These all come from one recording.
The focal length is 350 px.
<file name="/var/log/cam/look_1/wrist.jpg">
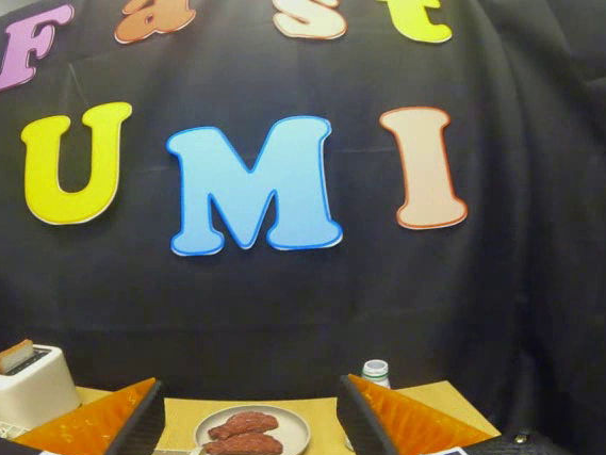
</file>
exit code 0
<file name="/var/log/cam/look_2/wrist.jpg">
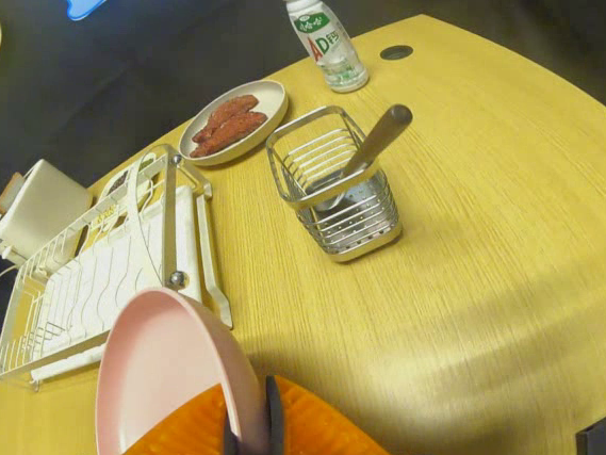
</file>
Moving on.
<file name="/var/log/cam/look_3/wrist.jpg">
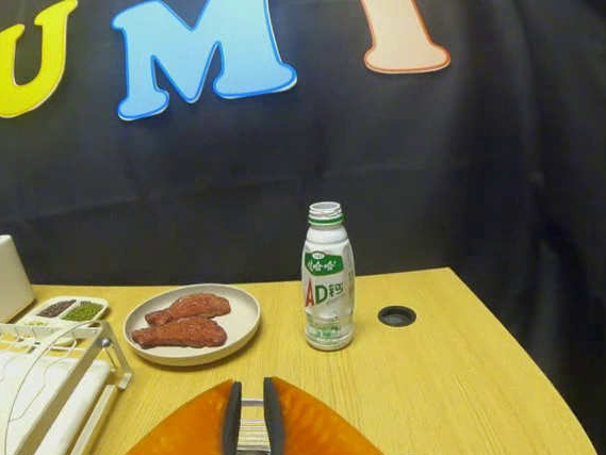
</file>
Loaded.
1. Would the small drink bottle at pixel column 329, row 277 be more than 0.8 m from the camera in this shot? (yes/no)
No
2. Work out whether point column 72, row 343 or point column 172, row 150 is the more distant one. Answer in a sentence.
Point column 172, row 150 is deeper.
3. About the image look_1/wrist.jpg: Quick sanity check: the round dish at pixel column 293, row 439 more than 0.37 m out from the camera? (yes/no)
Yes
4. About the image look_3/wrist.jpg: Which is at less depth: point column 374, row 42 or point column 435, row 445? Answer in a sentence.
It looks like point column 435, row 445 is nearer.
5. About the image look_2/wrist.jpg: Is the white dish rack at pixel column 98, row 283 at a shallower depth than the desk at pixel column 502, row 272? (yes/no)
No
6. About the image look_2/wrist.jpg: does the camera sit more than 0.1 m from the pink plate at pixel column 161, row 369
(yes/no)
Yes
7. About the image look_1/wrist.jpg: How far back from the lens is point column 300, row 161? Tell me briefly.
About 0.685 m.
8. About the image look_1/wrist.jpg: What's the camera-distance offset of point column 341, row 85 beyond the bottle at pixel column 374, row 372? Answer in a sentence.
My estimate is 0.256 m.
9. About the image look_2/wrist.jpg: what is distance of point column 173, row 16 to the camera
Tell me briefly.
0.516 m or so.
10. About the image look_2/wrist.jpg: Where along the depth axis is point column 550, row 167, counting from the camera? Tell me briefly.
0.246 m from the camera.
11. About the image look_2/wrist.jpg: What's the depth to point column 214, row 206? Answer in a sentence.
That's 0.442 m.
